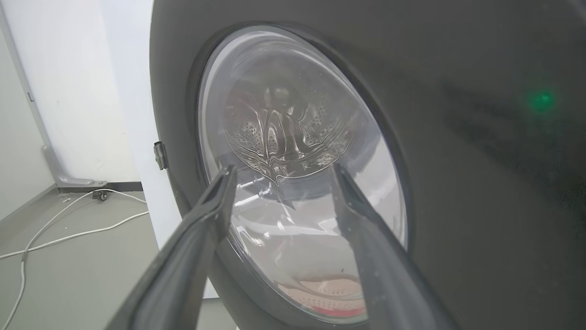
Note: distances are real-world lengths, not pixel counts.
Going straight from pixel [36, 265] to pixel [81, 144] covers 50.6 centimetres.
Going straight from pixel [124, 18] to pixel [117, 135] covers 82.7 centimetres.
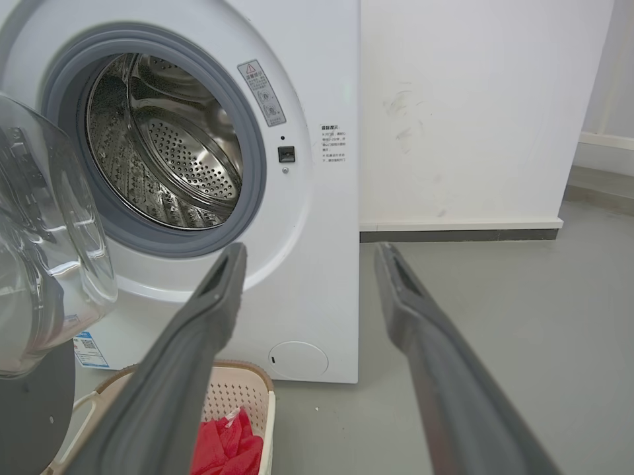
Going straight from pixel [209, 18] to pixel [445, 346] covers 43.2 centimetres.
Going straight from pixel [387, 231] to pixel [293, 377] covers 64.3 centimetres.
